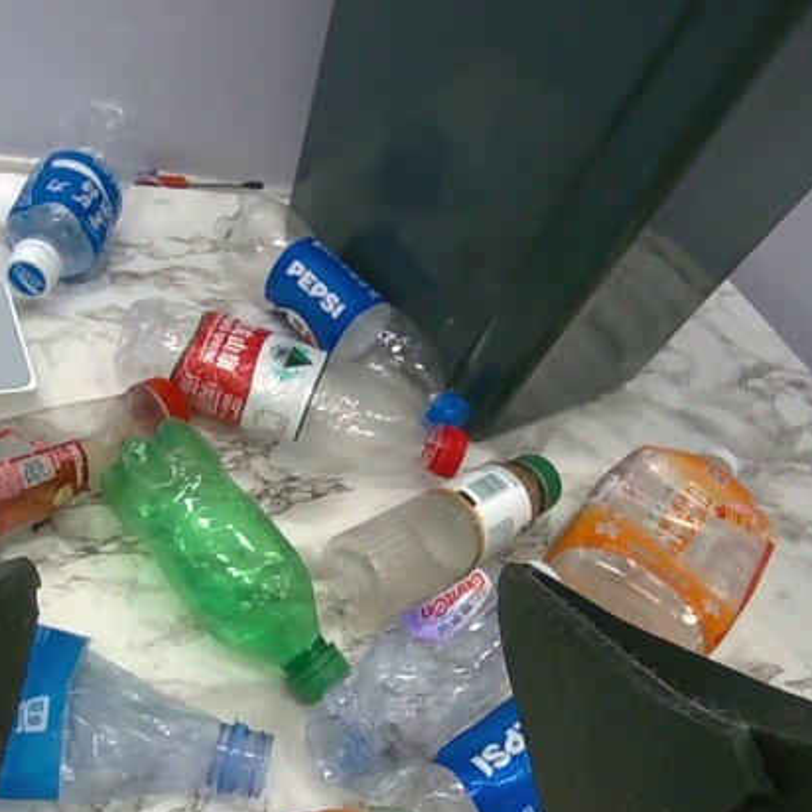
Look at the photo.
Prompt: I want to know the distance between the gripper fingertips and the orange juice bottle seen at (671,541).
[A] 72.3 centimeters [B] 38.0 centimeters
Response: [B] 38.0 centimeters

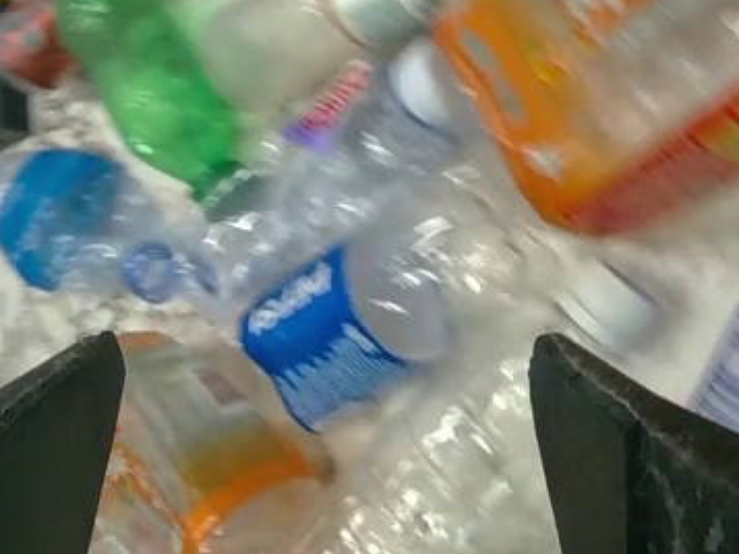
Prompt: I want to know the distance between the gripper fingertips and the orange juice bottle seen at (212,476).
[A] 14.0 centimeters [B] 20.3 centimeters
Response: [B] 20.3 centimeters

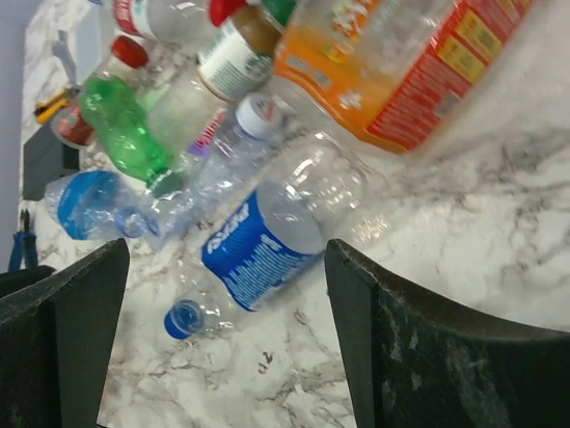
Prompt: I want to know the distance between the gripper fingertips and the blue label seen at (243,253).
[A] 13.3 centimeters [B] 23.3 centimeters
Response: [A] 13.3 centimeters

